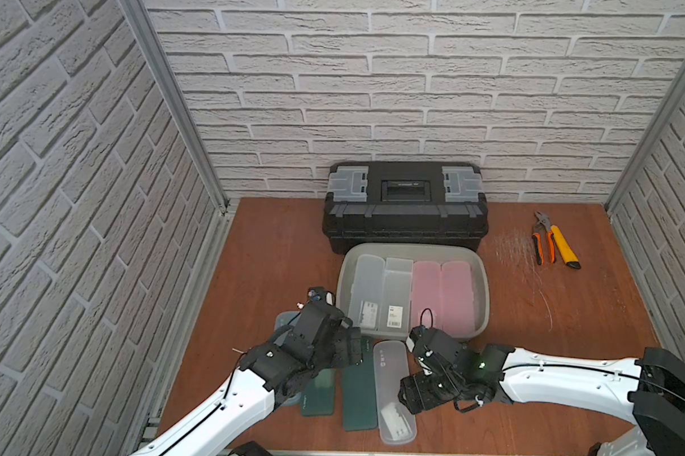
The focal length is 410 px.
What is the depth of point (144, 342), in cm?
90.6
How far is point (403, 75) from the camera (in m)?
0.963
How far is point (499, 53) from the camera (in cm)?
92.1
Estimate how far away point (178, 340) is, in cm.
99.2
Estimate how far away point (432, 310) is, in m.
0.979
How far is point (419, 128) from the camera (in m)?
1.074
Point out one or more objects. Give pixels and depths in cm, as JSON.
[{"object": "yellow utility knife", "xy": [571, 260], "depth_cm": 109.0}, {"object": "black plastic toolbox", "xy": [373, 202], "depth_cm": 98.7}, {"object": "orange handled pliers", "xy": [544, 223], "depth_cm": 118.2}]
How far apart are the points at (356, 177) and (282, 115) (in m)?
0.246
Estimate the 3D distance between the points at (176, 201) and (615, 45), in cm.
109.8
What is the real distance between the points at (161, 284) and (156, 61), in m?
0.505
